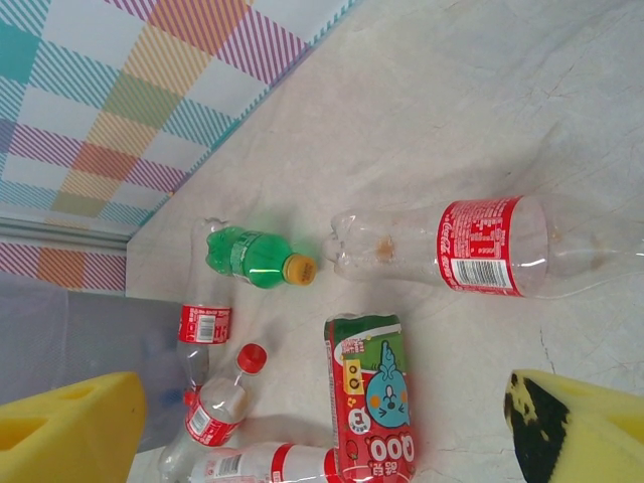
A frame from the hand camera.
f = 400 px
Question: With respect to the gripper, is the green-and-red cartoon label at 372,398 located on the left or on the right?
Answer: Right.

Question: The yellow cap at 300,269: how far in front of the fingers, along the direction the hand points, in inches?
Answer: 10.7 inches.

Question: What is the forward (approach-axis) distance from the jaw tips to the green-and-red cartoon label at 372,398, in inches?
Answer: 5.4 inches.

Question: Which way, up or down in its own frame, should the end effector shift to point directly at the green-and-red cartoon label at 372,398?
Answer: Down.

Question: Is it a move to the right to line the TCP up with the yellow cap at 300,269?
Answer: No.

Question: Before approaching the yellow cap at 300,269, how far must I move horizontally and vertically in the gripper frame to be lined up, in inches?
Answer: Left 0.8 inches / down 4.8 inches.

